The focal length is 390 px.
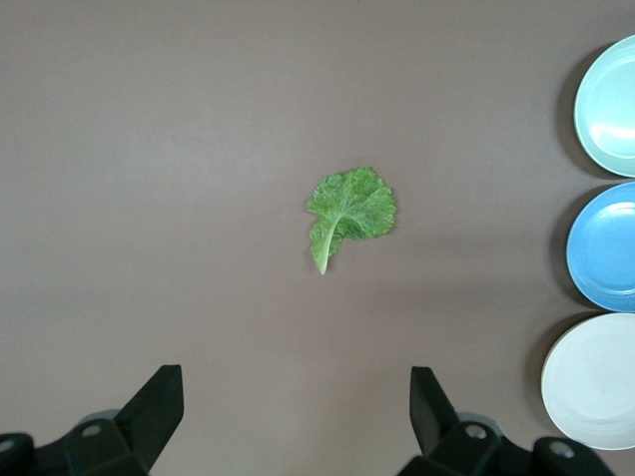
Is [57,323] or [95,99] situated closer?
[95,99]

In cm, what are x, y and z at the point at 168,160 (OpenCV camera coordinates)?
(-23.3, -12.2, 60.7)

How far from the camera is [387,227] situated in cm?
58.8

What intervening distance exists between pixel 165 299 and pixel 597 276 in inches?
26.97

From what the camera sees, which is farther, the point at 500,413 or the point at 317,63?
the point at 500,413

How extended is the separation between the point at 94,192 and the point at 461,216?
582mm

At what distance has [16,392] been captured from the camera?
0.667m

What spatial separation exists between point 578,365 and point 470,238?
269 mm

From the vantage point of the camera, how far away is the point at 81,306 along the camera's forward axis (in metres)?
0.643

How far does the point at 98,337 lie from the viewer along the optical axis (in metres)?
0.648

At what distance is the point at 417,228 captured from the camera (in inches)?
23.70

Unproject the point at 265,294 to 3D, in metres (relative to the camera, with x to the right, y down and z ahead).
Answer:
(-0.085, 0.092, 0.626)

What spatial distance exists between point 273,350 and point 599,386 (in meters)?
0.530

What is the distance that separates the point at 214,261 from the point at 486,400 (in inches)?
19.77

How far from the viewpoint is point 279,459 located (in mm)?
660

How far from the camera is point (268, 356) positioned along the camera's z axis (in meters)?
0.639

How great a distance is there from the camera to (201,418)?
2.158ft

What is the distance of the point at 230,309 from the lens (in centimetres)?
63.2

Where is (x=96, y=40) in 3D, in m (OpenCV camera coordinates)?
(-0.336, -0.301, 0.590)

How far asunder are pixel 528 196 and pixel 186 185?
531mm
